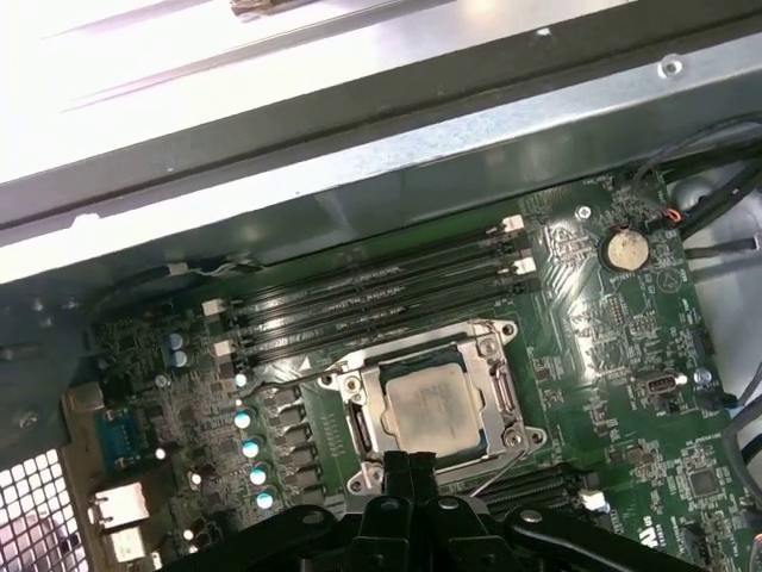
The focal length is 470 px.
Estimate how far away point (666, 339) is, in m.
0.234
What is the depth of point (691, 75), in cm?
8.8
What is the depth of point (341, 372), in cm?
23.5
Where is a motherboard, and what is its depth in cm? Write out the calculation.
Position in the image: (519, 339)
Endpoints: (104, 466), (714, 366)
Size in the image = √((714 − 104)² + (466 − 366)²) = 618 px
Actual size ≈ 30.5 cm
Depth = focal length × actual size / size in the image = 470 × 30.5 / 618 = 23.2 cm
